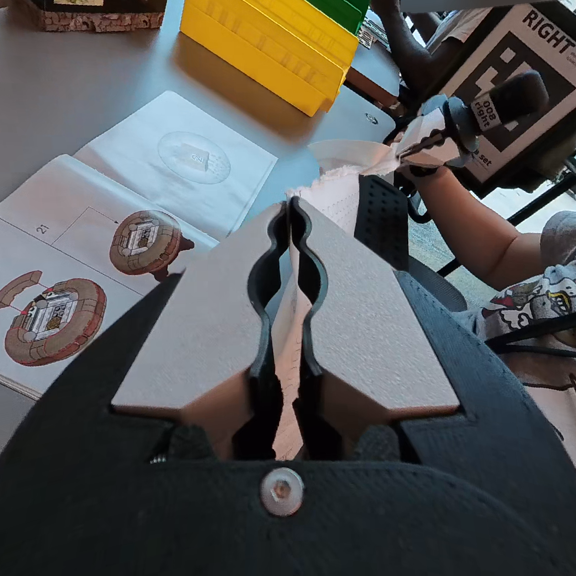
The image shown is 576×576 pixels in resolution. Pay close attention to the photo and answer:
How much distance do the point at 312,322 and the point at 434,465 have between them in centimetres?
3.4

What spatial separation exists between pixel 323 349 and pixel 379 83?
93.4cm

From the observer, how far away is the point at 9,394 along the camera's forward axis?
246mm

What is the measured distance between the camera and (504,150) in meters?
0.68

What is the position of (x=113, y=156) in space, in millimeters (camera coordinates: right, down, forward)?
(-183, -141, 372)

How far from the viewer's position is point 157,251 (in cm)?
34.0

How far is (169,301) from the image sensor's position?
0.09 meters

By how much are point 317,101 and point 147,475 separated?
63.9 centimetres

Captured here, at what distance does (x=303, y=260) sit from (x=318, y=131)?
0.57 metres

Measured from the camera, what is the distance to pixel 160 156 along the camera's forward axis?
1.321ft

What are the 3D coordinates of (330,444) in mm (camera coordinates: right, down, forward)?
(34, 119, 313)

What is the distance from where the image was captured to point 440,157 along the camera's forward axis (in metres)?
0.39

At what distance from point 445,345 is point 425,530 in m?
0.04

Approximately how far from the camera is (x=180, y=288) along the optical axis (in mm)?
92

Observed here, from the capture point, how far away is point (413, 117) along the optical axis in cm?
74.0

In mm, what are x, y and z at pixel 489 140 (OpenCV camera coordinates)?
(398, -295, 684)

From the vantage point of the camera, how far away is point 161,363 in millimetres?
76

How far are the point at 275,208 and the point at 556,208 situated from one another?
3.63 meters
